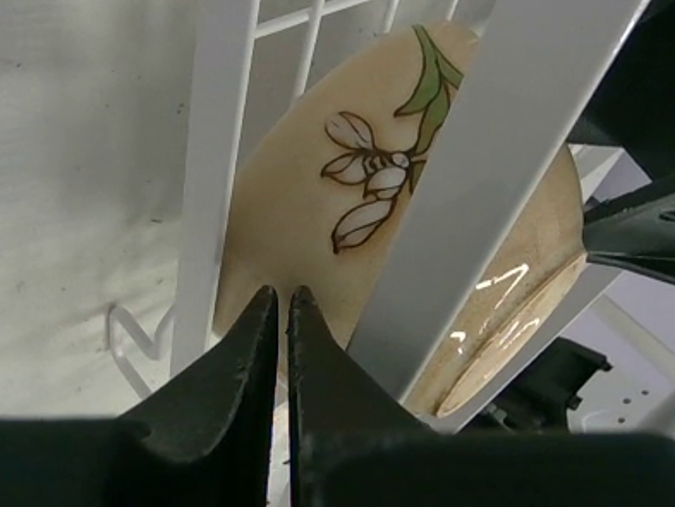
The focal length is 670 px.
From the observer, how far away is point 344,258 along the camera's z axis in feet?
0.477

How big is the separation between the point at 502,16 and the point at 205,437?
0.184ft

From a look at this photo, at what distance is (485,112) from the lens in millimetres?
80

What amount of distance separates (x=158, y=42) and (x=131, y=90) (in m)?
0.015

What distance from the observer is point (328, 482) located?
0.033 meters

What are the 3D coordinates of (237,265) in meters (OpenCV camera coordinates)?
(-0.024, 0.003, 0.160)

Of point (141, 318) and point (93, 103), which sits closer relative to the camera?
point (93, 103)

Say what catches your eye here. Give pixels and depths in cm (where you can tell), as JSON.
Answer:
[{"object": "dish rack", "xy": [227, 54]}, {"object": "bowl", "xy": [330, 268], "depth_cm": 14.7}]

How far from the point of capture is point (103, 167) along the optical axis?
7.42 inches

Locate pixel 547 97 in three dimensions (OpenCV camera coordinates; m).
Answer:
(0.023, -0.018, 0.075)

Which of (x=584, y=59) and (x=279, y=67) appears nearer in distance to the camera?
(x=584, y=59)

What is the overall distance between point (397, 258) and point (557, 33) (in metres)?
0.040

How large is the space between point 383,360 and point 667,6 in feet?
0.667

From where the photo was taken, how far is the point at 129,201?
0.207 meters

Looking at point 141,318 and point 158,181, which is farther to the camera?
point 141,318

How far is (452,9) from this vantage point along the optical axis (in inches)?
10.21

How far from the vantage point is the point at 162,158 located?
20.4 centimetres

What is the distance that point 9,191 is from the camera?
0.170 meters
